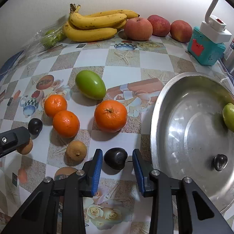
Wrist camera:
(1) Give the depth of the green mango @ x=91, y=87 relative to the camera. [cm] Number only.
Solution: 14.2
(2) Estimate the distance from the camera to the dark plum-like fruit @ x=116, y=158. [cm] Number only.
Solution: 11.3
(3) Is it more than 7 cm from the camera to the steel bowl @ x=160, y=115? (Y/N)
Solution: Y
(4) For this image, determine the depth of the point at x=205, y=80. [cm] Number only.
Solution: 14.0
